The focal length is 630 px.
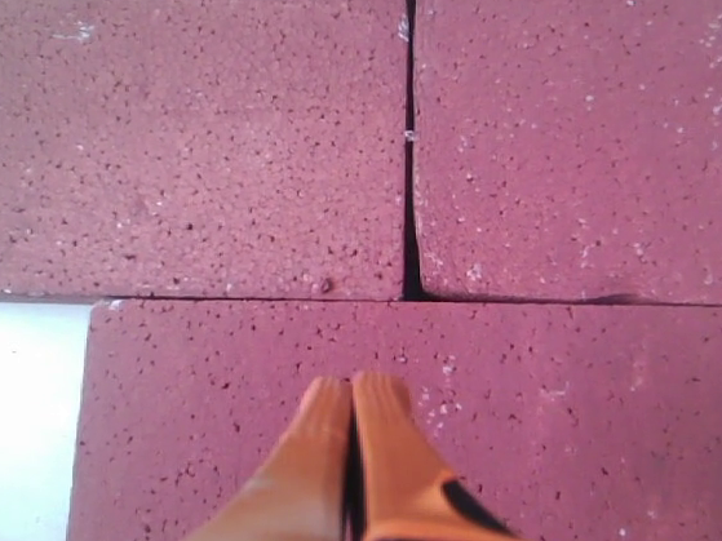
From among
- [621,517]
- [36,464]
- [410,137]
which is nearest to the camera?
[621,517]

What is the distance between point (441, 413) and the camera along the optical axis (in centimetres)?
20.3

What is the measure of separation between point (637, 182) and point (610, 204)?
11 millimetres

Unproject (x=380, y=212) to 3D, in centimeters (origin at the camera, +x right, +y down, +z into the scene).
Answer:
(0.7, -2.0, 21.6)

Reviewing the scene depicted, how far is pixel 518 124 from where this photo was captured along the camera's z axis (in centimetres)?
21.4

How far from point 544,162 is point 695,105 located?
0.05 meters

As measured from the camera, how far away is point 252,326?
8.51 inches

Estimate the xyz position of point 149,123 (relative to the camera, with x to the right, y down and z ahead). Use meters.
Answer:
(-0.078, -0.054, 0.234)

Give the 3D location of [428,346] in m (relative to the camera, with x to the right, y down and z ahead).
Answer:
(0.022, 0.025, 0.206)

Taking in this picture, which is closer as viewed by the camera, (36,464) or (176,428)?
(176,428)

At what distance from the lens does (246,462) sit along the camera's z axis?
0.687 feet

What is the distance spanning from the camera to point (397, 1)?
0.746 ft

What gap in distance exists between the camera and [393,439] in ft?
0.30

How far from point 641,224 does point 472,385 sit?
74mm

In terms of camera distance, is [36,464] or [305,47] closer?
[305,47]

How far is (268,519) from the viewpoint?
0.07 meters

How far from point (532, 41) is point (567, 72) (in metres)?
0.02

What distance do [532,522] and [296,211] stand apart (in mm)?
124

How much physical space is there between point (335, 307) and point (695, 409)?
0.11 meters

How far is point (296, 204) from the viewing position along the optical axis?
221 millimetres

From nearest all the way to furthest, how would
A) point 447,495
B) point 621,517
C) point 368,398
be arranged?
point 447,495
point 368,398
point 621,517

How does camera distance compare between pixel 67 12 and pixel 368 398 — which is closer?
pixel 368 398

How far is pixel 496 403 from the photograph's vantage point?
201 mm
